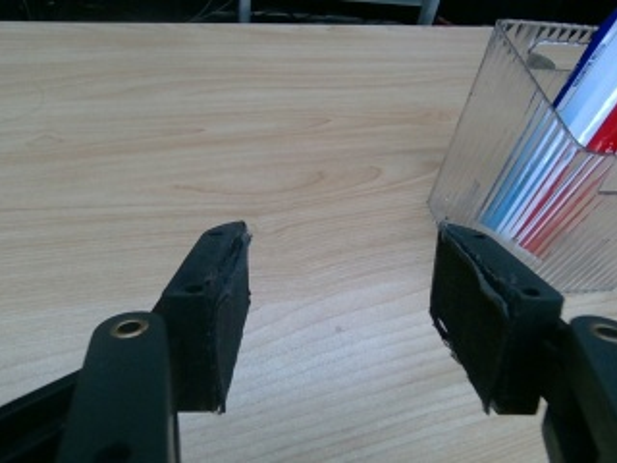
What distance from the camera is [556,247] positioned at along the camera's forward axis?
0.662 ft

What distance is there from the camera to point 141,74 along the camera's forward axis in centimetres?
33.9

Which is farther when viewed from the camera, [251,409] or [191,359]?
[251,409]

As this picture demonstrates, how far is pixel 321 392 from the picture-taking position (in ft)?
0.618

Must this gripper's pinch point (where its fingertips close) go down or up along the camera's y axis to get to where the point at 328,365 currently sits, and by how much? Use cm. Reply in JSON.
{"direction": "down", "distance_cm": 5.5}

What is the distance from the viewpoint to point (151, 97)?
12.58 inches

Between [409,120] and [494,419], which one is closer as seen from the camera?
[494,419]

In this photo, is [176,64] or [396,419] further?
[176,64]

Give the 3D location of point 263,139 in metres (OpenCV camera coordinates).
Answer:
(-0.033, -0.066, 0.303)

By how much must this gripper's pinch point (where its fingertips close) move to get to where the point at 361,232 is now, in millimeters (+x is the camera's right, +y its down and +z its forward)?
(25, -7, 143)

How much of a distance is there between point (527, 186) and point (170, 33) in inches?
13.68

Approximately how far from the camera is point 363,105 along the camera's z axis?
0.353 meters

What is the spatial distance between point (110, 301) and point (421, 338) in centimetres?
15.6

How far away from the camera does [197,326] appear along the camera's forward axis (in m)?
0.072

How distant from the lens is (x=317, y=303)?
8.62 inches

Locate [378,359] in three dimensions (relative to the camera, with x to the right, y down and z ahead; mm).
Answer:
(34, 62, 203)

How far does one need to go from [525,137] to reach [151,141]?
22.7 centimetres

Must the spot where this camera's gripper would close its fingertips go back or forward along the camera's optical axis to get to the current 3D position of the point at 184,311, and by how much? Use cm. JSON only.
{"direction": "back", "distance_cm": 4.3}

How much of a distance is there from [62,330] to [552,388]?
0.643 ft

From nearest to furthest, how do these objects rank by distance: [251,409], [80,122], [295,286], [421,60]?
[251,409], [295,286], [80,122], [421,60]

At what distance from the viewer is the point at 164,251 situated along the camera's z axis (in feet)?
0.743

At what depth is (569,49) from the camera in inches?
8.63

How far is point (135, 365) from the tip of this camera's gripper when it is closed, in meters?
0.065

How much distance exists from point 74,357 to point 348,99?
0.912 feet

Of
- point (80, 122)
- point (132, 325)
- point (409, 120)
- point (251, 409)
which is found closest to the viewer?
point (132, 325)

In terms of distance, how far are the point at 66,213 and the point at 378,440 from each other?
0.203 meters

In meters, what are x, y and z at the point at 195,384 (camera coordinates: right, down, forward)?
(-0.020, 0.028, 0.075)
